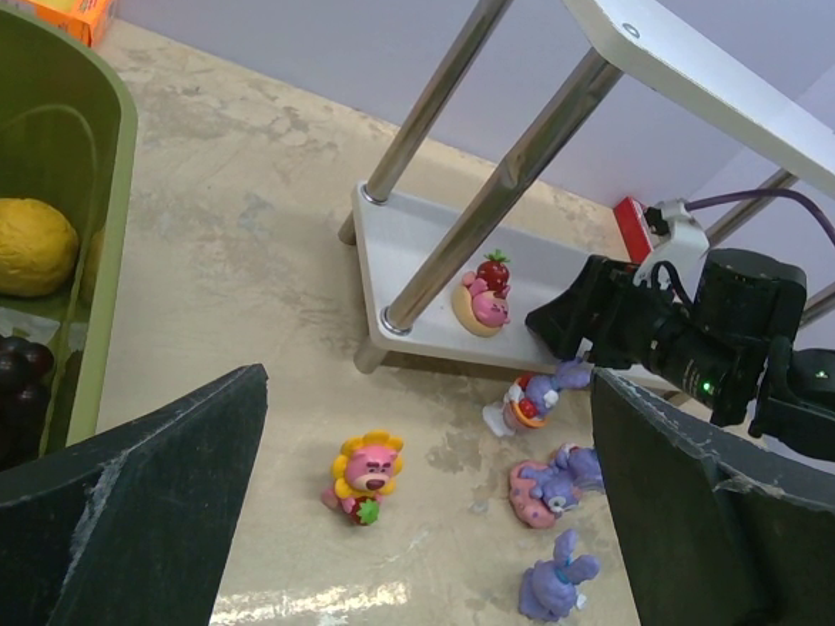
Along the gripper's pointing direction, the lemon seen at (34, 240) lies ahead of the fingertips by 0.166 metres.
In the pointing direction, the distance still to close between the jaws and the small purple long-eared plastic bunny seen at (550, 596) is 0.023 metres.
I need to move sideways to line up with the small purple long-eared plastic bunny seen at (550, 596), and the move is 0.080 metres right.
In the photo, the lemon seen at (34, 240) is found to the left of the gripper.
